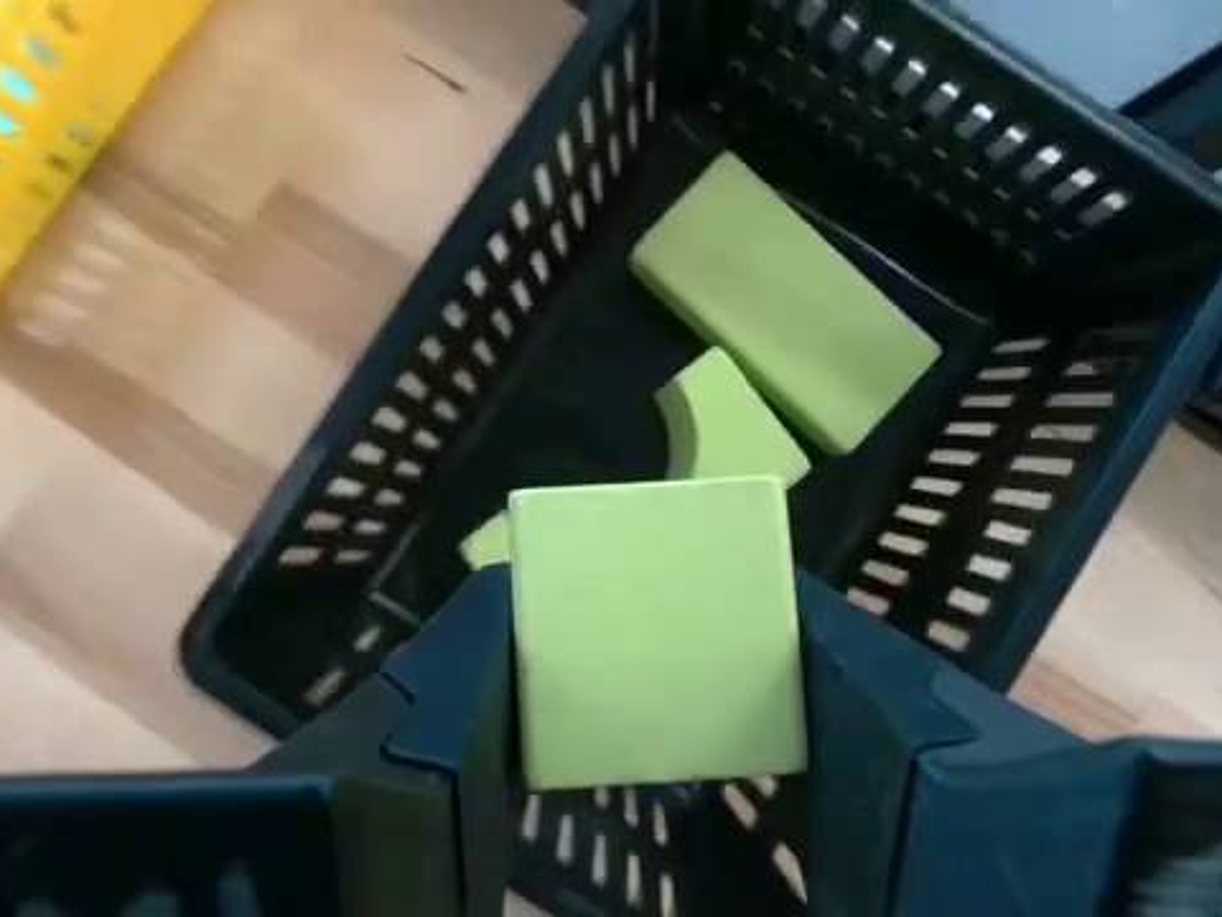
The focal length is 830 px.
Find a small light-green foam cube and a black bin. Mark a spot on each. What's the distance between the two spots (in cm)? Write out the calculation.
Small light-green foam cube: pixel (658, 658), depth: about 8.6 cm
Black bin: pixel (1055, 243), depth: about 15.7 cm
Difference across the image: about 10.5 cm
Depth difference = 15.7 - 8.6 = 7.1 cm
Total distance = sqrt(difference across the image^2 + depth difference^2) = sqrt(10.5^2 + 7.1^2) = 12.7 cm
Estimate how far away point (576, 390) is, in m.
0.182
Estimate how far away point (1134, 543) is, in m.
0.183
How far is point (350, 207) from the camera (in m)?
0.183
